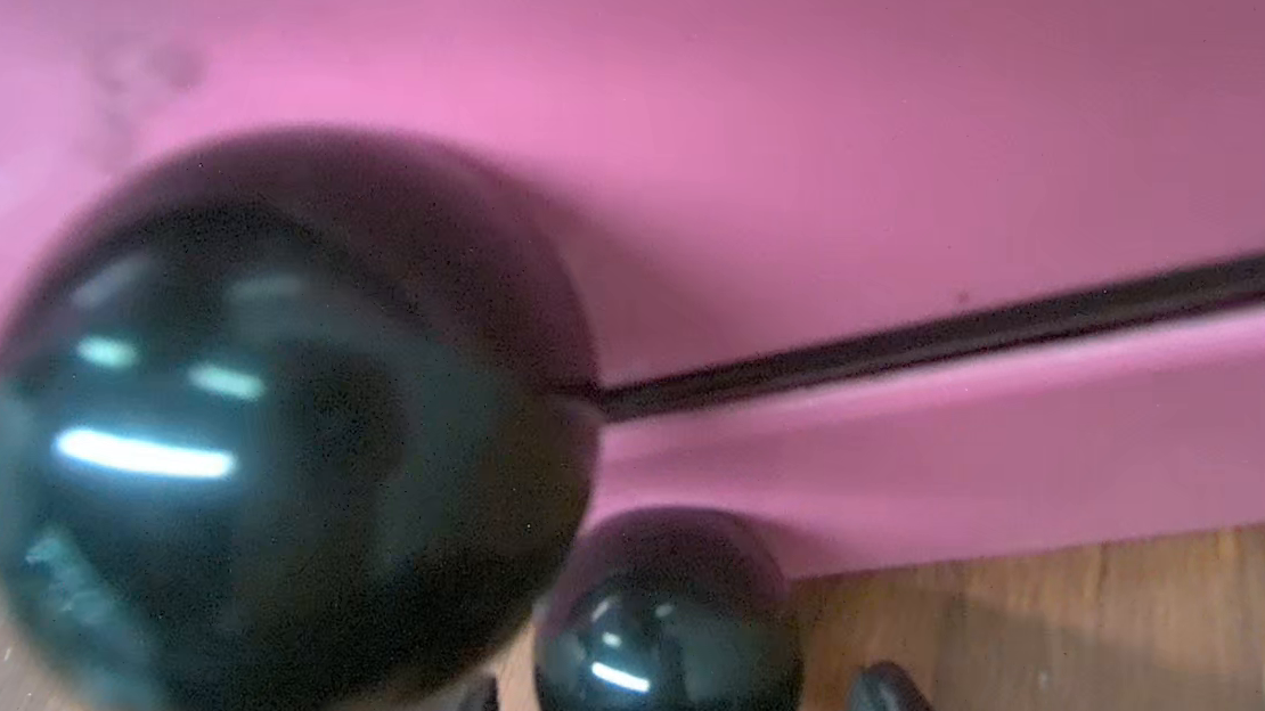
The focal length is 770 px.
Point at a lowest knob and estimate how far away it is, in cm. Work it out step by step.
Pixel: (667, 662)
Edge pixels: (533, 664), (802, 664)
Size in the image = 802 − 533 = 269 px
True size ≈ 2.9 cm
Depth = focal length × true size ÷ size in the image = 770 × 2.9 ÷ 269 = 8.3 cm
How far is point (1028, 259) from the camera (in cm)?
5.9
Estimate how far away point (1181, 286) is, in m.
0.062
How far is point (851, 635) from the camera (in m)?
0.109
